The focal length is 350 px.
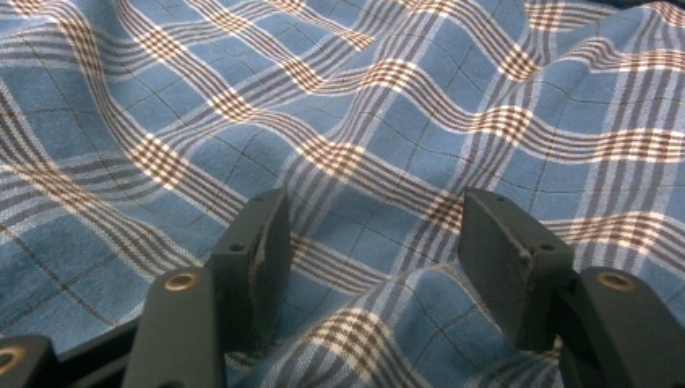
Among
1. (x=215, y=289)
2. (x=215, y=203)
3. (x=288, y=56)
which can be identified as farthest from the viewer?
(x=288, y=56)

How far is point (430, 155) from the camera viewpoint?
14.4 centimetres

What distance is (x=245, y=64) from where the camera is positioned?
0.589 feet

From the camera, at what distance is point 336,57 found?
0.184m

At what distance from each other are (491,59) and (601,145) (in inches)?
2.60

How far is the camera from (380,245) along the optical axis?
0.130 m

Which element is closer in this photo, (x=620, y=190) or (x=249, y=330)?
(x=249, y=330)

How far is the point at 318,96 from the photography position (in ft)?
0.563

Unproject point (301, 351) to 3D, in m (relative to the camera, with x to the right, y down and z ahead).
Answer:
(-0.010, 0.036, 0.081)

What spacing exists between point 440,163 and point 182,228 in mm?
100

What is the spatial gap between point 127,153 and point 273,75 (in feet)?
0.251

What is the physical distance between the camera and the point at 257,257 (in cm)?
7.9

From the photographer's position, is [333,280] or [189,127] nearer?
[333,280]

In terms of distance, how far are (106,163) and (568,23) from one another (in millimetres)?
234

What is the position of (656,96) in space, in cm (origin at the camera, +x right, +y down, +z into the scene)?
(12.5, -3.9, 13.9)

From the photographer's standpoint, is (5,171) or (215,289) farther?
(5,171)

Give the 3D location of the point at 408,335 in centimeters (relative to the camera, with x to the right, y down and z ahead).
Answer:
(1.7, 3.6, 8.9)

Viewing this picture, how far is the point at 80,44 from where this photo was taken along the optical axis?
159 mm

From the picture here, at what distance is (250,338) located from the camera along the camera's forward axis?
75 millimetres

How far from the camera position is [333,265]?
0.409 ft

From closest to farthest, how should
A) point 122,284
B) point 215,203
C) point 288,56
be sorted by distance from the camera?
point 122,284 → point 215,203 → point 288,56

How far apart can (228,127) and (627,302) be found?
0.474 ft

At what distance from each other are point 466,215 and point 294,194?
6.2 cm
